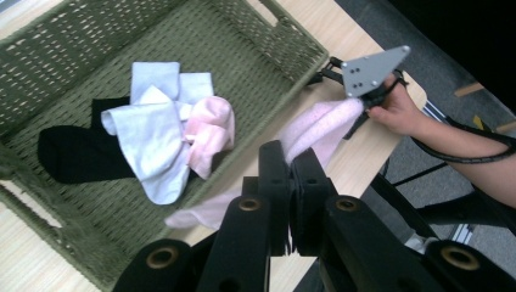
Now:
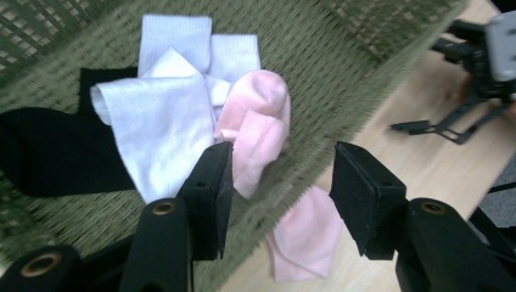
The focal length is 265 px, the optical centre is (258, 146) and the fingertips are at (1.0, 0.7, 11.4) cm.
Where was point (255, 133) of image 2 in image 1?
[205, 136]
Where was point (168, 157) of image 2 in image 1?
[152, 153]
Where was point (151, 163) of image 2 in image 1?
[141, 156]
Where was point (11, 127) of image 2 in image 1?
[48, 138]
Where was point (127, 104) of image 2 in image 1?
[126, 121]
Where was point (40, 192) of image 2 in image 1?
[67, 181]
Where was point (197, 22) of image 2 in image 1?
[169, 65]
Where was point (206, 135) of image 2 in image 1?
[176, 139]
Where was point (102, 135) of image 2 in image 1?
[109, 141]
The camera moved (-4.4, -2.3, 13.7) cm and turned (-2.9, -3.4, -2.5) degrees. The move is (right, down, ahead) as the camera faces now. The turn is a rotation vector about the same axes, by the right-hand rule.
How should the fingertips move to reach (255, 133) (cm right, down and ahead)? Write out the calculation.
In image 1: (205, 136)
Lens distortion: small
With the camera's turn undone = (205, 136) rotated by (2.9, 3.4, 2.5) degrees = (222, 121)
Shift in x = 222 - 255 = -33 px
Pixels from centre = 222 - 258 = -36 px
Depth = (focal length × move right - pixels from centre × move ahead) / shift = (265 × (-4.4) - (-36) × 13.7) / (-33) = (-1166 - (-493.2)) / (-33) = -672.8 / (-33) = 20.4 cm
Right of the camera = (x - centre x) × depth / focal length = (255 - 258) × 20.4 / 265 = -0.2 cm
Down from the camera = (y - centre y) × depth / focal length = (133 - 146) × 20.4 / 265 = -1.0 cm
From the fingertips = (right, down, depth) - fingertips = (-0.2, -1.0, 20.4) - (1.0, 0.7, 11.4) = (-1.2, -1.7, 9.0) cm
Between the fingers? no
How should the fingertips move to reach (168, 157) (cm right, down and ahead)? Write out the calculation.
In image 1: (152, 153)
Lens distortion: small
With the camera's turn undone = (152, 153) rotated by (2.9, 3.4, 2.5) degrees = (170, 135)
Shift in y = 135 - 157 = -22 px
Pixels from centre = 135 - 146 = -11 px
Depth = (focal length × move down - pixels from centre × move ahead) / shift = (265 × (-2.3) - (-11) × 13.7) / (-22) = (-609.5 - (-150.7)) / (-22) = -458.8 / (-22) = 20.9 cm
Right of the camera = (x - centre x) × depth / focal length = (168 - 258) × 20.9 / 265 = -7.1 cm
Down from the camera = (y - centre y) × depth / focal length = (157 - 146) × 20.9 / 265 = 0.9 cm
From the fingertips = (right, down, depth) - fingertips = (-7.1, 0.9, 20.9) - (1.0, 0.7, 11.4) = (-8.1, 0.2, 9.5) cm
Between the fingers? no
